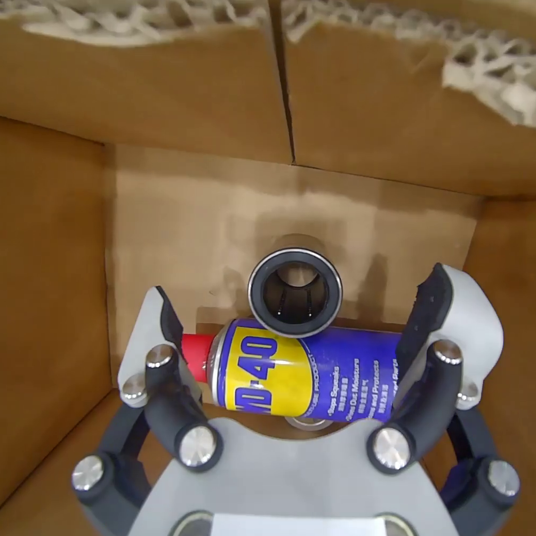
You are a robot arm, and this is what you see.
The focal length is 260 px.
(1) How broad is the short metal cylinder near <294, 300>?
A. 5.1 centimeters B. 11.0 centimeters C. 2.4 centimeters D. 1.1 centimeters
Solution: A
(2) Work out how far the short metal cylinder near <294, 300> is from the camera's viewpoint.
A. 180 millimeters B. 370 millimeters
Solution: A
